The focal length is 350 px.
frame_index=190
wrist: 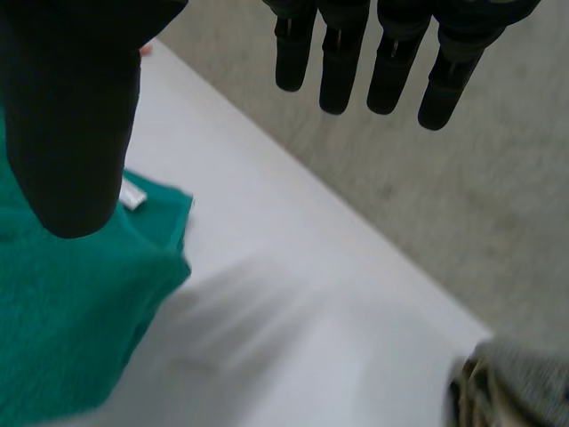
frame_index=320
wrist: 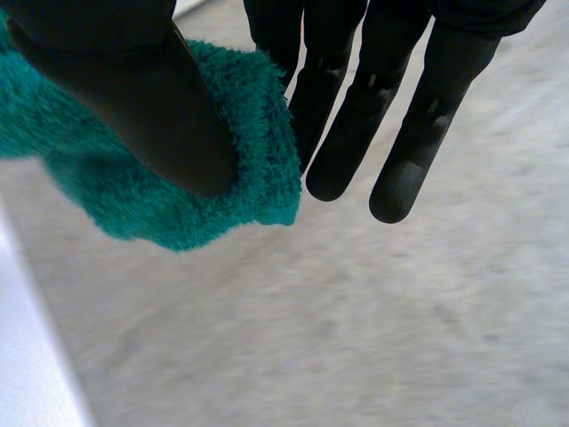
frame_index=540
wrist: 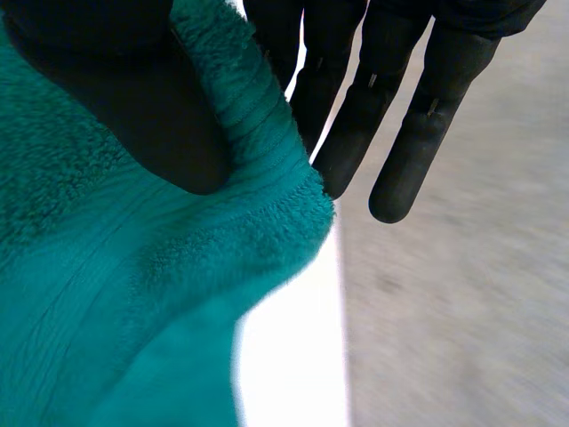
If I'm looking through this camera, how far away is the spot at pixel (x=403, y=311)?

47.0 cm

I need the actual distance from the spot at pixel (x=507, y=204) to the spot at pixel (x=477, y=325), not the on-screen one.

15.6 cm

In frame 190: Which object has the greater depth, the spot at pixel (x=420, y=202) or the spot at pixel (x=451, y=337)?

The spot at pixel (x=420, y=202)

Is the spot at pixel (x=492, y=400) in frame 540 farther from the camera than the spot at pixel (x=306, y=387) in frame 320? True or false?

False

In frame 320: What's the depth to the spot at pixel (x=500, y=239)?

58.9 cm

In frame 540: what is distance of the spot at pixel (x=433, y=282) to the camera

46.0 cm

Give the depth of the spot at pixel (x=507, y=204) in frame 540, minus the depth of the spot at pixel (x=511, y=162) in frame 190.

-11.7 cm

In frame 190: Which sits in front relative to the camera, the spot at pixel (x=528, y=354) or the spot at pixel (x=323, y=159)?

The spot at pixel (x=528, y=354)

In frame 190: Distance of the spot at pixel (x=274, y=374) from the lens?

27.2 cm

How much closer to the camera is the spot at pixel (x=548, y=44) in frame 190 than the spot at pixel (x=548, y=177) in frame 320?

10.8 cm

